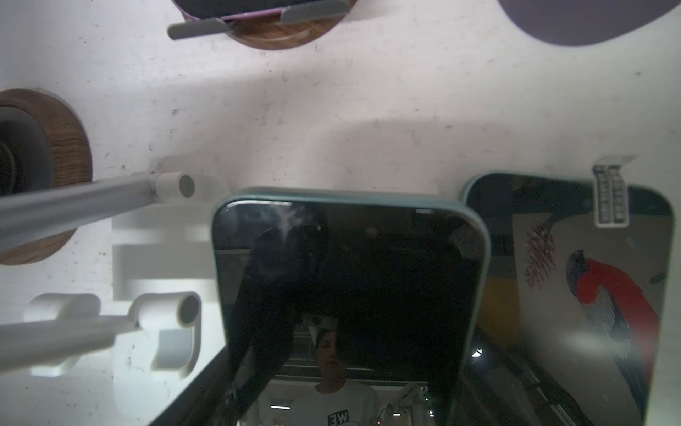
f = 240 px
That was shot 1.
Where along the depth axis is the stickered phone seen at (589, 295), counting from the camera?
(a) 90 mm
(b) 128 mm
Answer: (a)
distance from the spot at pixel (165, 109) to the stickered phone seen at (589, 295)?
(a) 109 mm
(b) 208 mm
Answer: (b)
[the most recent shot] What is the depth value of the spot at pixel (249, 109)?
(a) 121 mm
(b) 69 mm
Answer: (a)
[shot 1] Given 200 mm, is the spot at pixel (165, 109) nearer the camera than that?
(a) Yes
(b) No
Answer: (a)
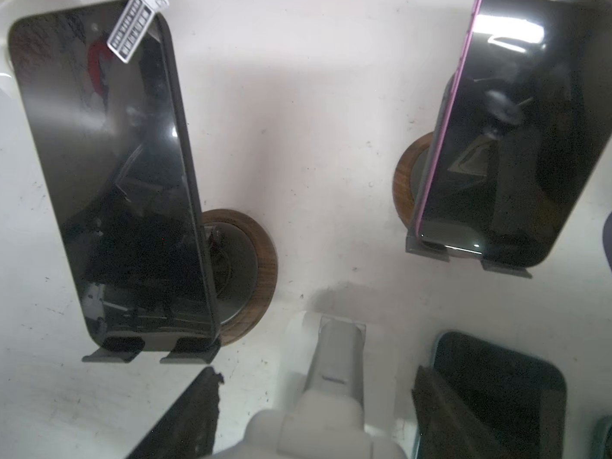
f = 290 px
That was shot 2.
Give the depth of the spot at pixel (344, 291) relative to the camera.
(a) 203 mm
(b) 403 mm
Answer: (a)
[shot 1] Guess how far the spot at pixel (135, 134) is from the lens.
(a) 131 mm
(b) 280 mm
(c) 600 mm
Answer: (a)
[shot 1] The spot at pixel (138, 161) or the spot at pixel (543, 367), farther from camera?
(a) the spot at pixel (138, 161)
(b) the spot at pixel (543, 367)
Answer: (a)
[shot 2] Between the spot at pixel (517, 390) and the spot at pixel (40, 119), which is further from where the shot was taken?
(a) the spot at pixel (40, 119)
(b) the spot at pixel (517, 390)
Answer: (b)
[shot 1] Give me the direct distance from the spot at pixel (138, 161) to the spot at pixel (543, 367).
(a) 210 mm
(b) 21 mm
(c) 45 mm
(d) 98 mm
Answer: (a)
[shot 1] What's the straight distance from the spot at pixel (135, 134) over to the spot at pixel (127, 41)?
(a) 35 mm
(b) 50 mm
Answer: (b)
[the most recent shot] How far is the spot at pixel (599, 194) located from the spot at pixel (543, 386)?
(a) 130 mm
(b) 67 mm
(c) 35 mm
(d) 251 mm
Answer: (a)
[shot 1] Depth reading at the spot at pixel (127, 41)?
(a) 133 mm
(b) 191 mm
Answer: (a)
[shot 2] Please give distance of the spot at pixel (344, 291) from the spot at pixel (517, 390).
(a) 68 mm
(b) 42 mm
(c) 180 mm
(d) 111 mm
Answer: (d)
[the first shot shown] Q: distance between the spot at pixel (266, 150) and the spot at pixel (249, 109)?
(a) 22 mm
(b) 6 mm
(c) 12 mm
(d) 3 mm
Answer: (a)
